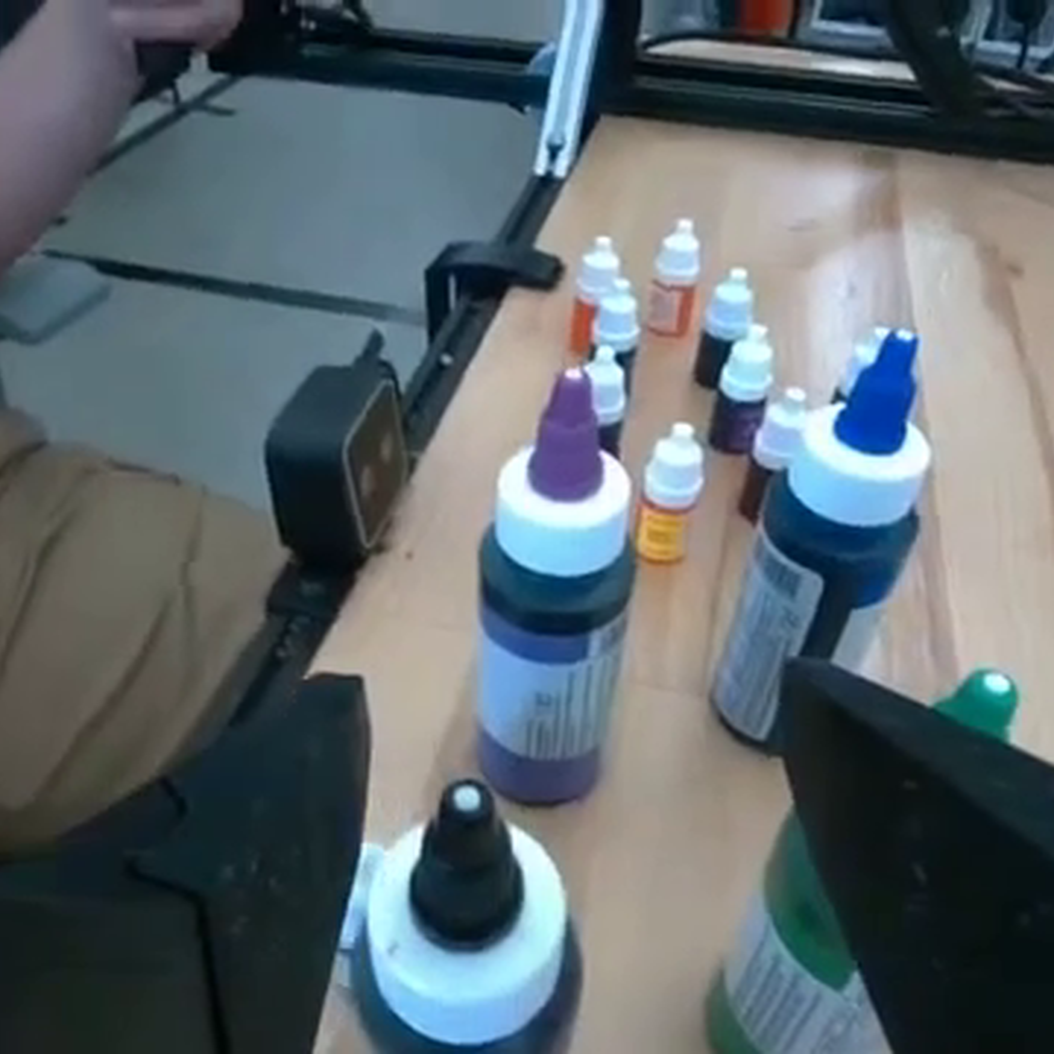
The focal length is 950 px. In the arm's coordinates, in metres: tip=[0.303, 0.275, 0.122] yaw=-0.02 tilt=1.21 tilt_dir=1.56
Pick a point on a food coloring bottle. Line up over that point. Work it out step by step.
Food coloring bottle: at (466, 967)
Where the gripper would land: (568, 873)
Error right in the image: about -0.015 m
Error up in the image: about -0.012 m
Image right, in the arm's axes = (cos(yaw), sin(yaw)) = (cos(-0.02), sin(-0.02)) = (1.000, -0.020)
Image up, in the arm's axes = (-sin(yaw), cos(yaw)) = (0.020, 1.000)
Move = error right * image right + error up * image up = -0.015 * (1.000, -0.020) + (-0.012) * (0.020, 1.000) = (-0.015, -0.012) m
Target = tip + move = (0.303, 0.275) + (-0.015, -0.012) = (0.288, 0.263) m
Distance to move = sqrt((-0.015)^2 + (-0.012)^2) = 0.019 m
Already lined up (within 0.02 m)? 0.019 < 0.02, so yes
